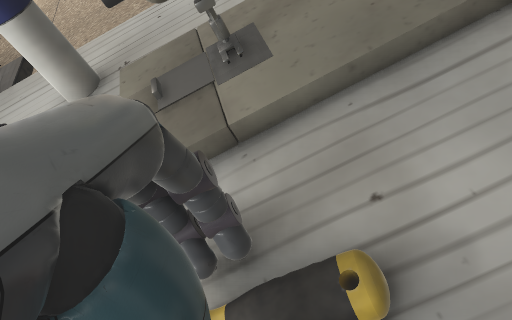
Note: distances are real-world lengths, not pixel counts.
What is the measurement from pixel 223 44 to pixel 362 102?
0.146 metres

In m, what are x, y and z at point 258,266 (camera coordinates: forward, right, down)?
(0.239, 0.001, 0.063)

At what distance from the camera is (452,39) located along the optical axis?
0.964 ft

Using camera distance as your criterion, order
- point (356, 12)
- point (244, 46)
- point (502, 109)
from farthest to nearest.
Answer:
point (244, 46), point (356, 12), point (502, 109)

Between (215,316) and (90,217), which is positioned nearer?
(90,217)

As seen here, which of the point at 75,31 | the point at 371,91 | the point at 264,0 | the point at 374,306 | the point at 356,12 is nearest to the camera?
the point at 374,306

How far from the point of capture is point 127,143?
123mm

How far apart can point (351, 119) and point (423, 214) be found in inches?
3.56

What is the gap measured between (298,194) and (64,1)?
14.087 ft

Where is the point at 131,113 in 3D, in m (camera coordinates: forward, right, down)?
(0.136, -0.042, -0.016)

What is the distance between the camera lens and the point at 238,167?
300mm

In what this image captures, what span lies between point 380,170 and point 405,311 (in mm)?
86

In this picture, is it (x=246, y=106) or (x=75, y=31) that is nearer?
(x=246, y=106)

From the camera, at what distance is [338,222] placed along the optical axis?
236 millimetres

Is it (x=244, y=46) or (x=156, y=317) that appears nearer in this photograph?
(x=156, y=317)

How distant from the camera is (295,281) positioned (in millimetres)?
190

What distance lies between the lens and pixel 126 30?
0.568 m

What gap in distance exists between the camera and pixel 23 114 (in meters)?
0.527

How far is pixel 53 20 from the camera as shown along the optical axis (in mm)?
3577

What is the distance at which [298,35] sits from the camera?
1.112 ft

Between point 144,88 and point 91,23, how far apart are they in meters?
3.097

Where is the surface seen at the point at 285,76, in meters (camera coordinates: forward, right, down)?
(0.310, 0.022, -0.064)

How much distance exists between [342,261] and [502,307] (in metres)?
0.070
